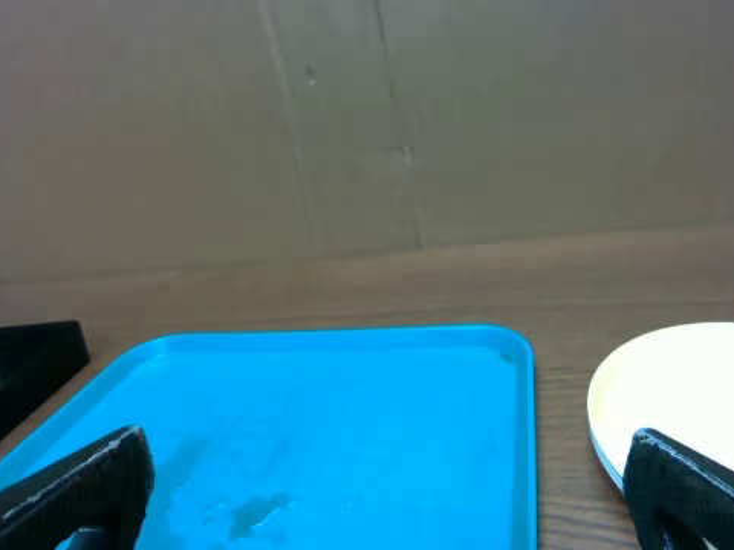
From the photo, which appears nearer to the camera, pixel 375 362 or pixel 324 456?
pixel 324 456

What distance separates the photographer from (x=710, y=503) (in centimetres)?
6.9

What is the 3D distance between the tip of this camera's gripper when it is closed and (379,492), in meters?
0.24

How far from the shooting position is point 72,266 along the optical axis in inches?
34.48

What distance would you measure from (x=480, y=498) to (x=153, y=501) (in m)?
0.23

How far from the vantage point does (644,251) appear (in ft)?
1.71

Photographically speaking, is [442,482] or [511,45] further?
[511,45]

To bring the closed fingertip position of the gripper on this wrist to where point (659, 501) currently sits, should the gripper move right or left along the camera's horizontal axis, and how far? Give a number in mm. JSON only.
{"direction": "right", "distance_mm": 46}

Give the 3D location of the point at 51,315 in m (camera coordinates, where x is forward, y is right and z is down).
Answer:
(0.727, -0.454, 0.058)

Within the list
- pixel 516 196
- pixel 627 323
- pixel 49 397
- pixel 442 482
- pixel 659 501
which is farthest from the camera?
pixel 516 196

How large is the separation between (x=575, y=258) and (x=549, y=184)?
10.1cm

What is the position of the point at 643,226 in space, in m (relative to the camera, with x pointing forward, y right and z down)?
(0.570, 0.326, -0.057)

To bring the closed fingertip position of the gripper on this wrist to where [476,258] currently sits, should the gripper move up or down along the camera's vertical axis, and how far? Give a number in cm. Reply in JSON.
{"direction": "up", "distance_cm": 5.4}

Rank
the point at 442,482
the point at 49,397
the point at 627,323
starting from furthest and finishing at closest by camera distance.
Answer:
the point at 49,397 > the point at 627,323 > the point at 442,482

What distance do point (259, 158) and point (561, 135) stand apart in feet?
1.27

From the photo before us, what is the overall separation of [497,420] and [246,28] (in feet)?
1.76

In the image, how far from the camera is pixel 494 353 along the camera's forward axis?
0.42 meters

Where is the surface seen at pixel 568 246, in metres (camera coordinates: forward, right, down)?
(0.569, 0.235, -0.033)

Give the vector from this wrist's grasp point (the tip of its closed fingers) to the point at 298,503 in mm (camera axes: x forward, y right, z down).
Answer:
(227, -47, 113)

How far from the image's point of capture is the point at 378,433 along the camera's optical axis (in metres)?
0.36

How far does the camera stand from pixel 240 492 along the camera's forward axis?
341 mm

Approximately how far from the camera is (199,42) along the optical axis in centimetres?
63.0

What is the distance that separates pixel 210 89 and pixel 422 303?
0.40m

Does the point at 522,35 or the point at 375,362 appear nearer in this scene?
the point at 375,362

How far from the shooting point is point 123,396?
19.01 inches

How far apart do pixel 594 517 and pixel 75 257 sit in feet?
2.88

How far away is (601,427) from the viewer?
0.29m
